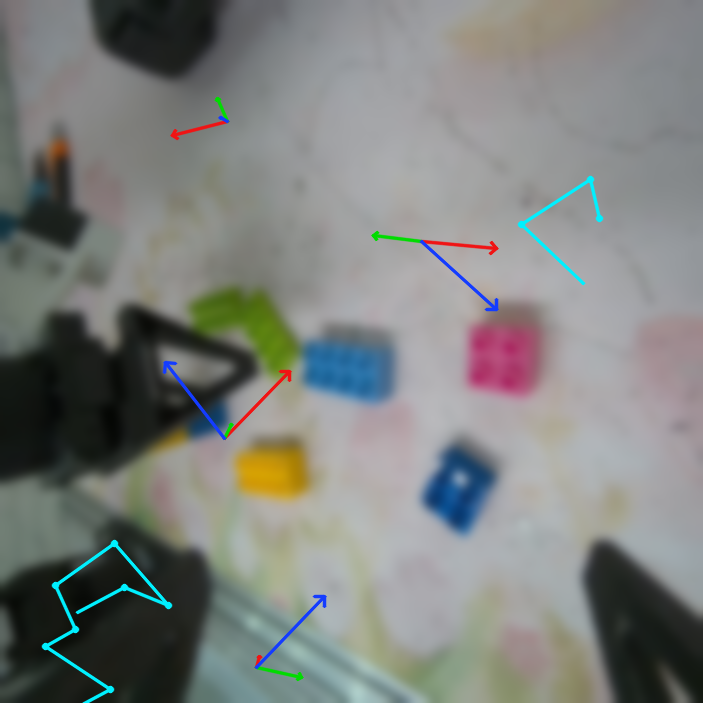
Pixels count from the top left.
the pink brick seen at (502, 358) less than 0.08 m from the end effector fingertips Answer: No.
